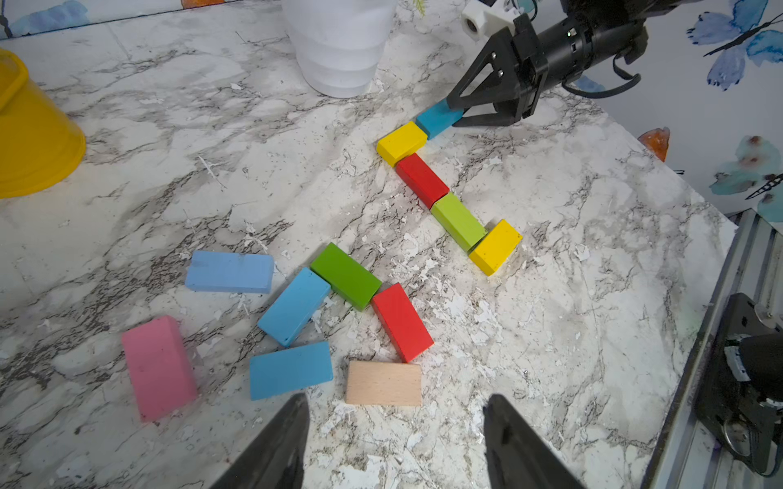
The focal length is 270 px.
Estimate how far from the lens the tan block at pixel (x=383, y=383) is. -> 21.6cm
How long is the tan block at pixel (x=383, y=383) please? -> 6.0cm
